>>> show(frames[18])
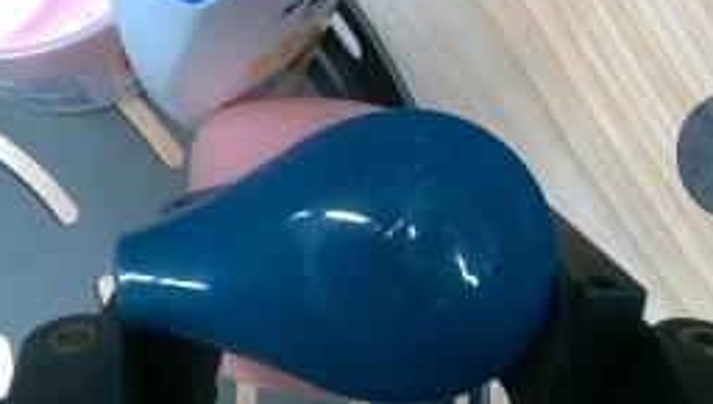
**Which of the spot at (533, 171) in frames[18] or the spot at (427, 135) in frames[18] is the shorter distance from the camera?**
Looks like the spot at (427, 135) in frames[18].

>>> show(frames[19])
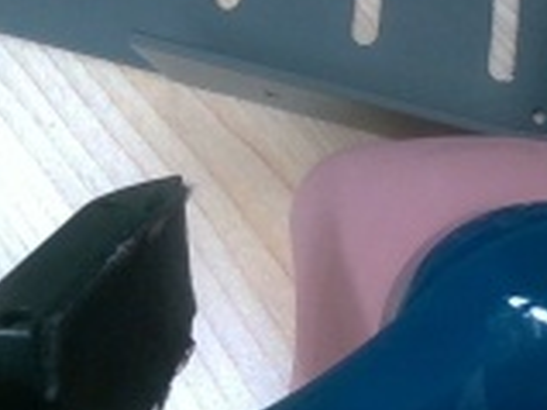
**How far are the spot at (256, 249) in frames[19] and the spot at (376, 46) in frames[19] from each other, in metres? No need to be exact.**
I get 0.07 meters.

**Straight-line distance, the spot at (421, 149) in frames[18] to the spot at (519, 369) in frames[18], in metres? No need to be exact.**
Around 0.04 meters, point to point.

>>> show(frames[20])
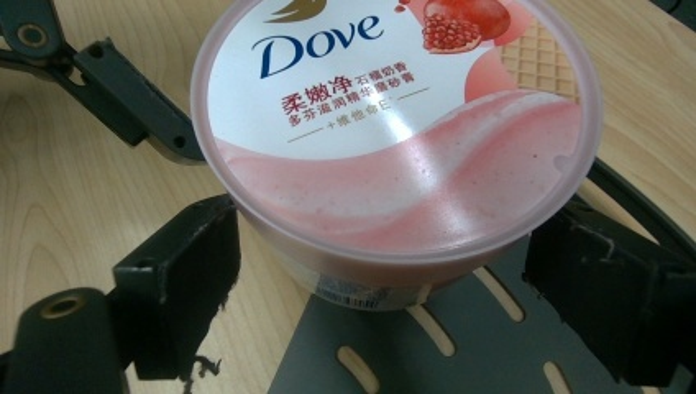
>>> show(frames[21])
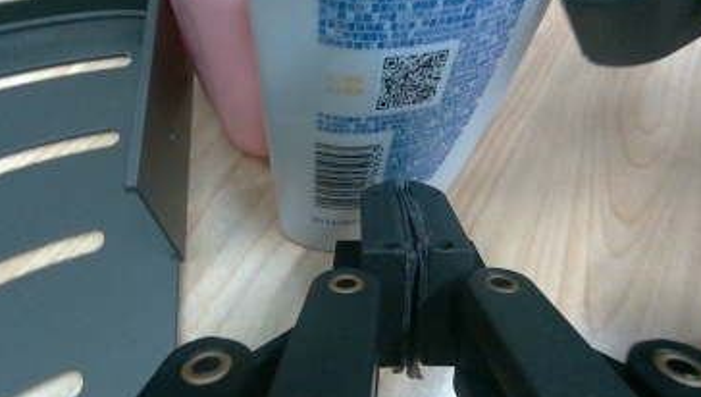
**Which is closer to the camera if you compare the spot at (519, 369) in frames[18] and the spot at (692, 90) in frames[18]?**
It's the spot at (519, 369) in frames[18].

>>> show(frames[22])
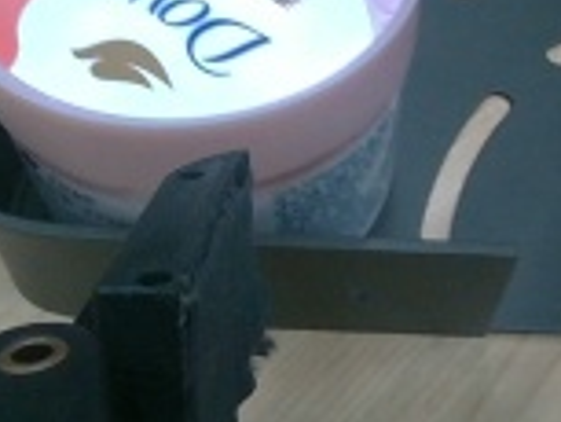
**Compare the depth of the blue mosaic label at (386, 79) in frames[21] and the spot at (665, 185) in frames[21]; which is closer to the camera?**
That's the blue mosaic label at (386, 79) in frames[21].

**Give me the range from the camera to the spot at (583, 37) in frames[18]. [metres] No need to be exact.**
Somewhere near 0.24 meters.

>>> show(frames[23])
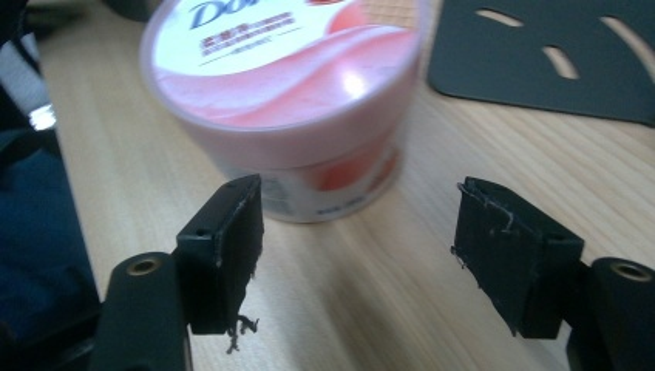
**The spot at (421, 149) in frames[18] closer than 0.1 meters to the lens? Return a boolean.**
true

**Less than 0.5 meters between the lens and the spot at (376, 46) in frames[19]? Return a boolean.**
true

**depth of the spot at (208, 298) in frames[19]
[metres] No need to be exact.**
It's 0.22 meters away.

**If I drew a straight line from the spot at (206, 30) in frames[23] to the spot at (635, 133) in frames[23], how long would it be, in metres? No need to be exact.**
It's about 0.19 meters.

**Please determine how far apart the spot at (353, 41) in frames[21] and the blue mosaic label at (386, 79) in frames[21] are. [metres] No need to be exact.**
Around 0.01 meters.

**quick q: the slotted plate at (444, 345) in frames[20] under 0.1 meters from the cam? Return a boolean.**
false

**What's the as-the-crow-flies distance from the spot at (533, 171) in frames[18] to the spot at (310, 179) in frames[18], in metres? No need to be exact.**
~0.17 meters

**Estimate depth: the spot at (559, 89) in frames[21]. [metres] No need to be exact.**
0.18 meters.

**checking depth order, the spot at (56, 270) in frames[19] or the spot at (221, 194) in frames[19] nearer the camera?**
the spot at (56, 270) in frames[19]

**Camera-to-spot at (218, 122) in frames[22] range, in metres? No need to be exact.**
Maybe 0.14 meters.

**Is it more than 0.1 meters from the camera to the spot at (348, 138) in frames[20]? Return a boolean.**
false

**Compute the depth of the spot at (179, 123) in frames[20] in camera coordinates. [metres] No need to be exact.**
The camera is 0.09 meters from the spot at (179, 123) in frames[20].

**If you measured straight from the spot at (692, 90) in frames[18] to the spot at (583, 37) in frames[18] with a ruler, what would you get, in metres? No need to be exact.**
Around 0.05 meters, point to point.

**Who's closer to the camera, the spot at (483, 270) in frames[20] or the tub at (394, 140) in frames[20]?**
It looks like the tub at (394, 140) in frames[20] is nearer.

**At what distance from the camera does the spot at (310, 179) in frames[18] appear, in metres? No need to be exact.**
I'd say 0.08 meters.

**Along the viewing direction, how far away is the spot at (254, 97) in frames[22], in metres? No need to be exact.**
Roughly 0.14 meters.

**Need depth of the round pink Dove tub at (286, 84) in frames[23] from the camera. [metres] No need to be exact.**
The depth is 0.10 meters.

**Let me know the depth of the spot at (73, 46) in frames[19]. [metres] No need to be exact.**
Around 0.22 meters.

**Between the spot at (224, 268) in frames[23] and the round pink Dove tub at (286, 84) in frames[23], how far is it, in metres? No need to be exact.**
It's about 0.06 meters.

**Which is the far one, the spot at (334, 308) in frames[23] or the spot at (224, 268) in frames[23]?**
That's the spot at (334, 308) in frames[23].

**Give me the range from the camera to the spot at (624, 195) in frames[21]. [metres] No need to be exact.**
I'd estimate 0.15 meters.

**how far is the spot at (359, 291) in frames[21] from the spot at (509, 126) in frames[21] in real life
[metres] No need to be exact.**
Around 0.13 meters, point to point.

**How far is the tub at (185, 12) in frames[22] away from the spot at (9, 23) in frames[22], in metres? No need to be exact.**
Looks like 0.03 meters.

